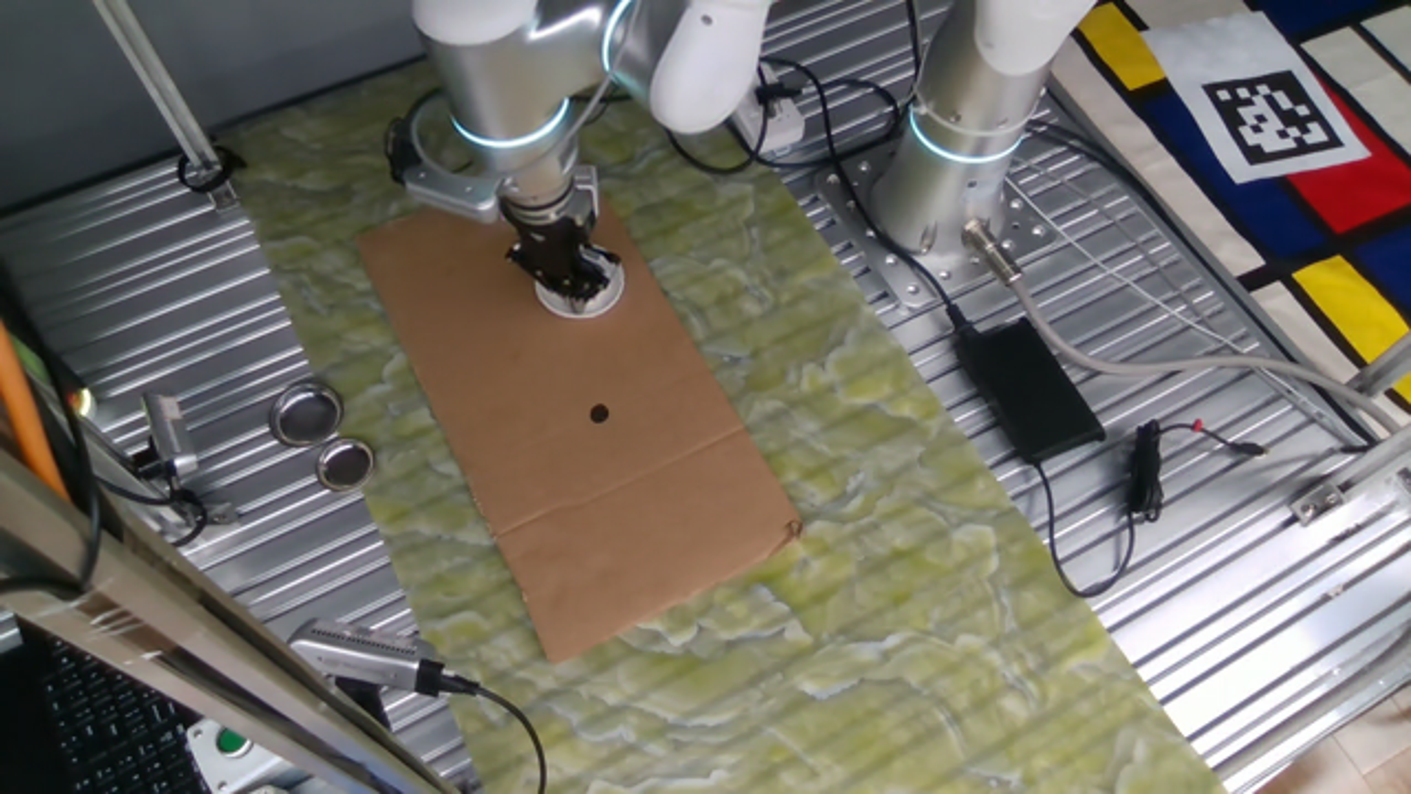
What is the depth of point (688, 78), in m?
0.764
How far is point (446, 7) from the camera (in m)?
0.731
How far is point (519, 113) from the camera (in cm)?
82.8
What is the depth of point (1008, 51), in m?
0.952
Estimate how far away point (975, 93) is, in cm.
100.9
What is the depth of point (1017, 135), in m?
1.081
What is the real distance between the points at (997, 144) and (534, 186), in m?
0.495
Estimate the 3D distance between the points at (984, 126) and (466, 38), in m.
0.548
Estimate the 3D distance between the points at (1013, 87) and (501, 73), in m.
0.508
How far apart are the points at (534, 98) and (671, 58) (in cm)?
12.9
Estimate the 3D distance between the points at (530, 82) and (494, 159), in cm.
9.8
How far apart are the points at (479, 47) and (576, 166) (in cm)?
17.9
